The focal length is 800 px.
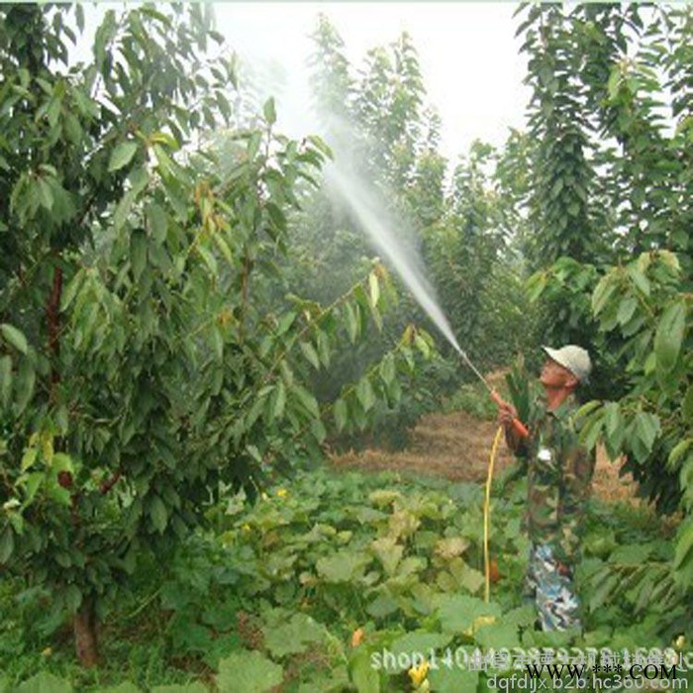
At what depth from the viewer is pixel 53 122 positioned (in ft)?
10.7

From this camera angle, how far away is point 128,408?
12.0 feet

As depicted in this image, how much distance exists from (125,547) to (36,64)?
2465 millimetres

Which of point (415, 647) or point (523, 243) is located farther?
point (523, 243)

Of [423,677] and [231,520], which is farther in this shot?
[231,520]

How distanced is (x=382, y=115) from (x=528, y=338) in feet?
12.6

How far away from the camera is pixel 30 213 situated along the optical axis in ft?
10.8

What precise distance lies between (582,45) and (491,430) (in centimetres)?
661

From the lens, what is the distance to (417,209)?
1093 cm

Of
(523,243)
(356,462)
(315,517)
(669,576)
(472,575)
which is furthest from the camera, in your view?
(523,243)

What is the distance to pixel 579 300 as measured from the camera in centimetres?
580

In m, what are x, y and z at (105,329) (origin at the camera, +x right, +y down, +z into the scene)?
(-0.98, -0.07, 3.24)

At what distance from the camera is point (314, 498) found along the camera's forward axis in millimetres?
7082

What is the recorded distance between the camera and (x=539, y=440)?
4.41 metres

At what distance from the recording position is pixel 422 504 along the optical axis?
6.44 meters

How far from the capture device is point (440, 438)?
11.1 m

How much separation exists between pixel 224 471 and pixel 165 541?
0.47 metres

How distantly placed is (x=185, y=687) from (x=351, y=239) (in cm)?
658

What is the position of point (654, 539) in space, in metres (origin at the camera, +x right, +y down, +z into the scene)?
(2.47, 1.54, 6.39)

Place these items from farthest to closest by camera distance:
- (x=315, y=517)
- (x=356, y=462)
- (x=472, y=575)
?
1. (x=356, y=462)
2. (x=315, y=517)
3. (x=472, y=575)

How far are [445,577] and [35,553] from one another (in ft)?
8.83

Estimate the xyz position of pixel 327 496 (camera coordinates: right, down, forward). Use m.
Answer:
(-0.18, 1.38, 7.34)

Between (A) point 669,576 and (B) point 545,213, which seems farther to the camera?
(B) point 545,213
